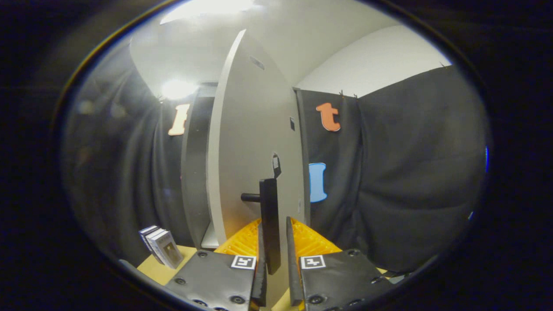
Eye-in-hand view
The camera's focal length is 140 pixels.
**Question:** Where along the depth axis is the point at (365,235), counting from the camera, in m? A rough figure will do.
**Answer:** I'd estimate 0.76 m.

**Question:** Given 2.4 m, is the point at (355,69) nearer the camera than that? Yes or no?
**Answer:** yes

